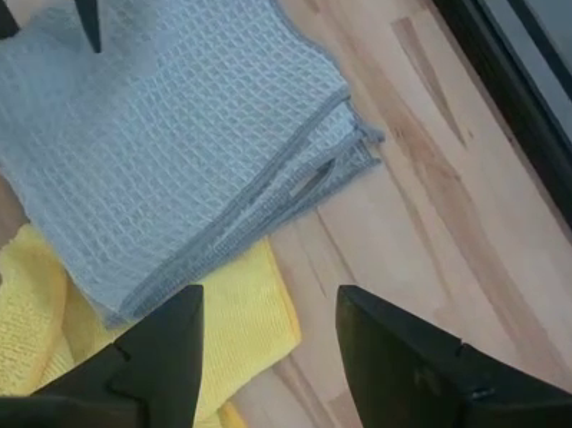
Give me the fingertip distance to the black frame rail at (569, 148).

323 mm.

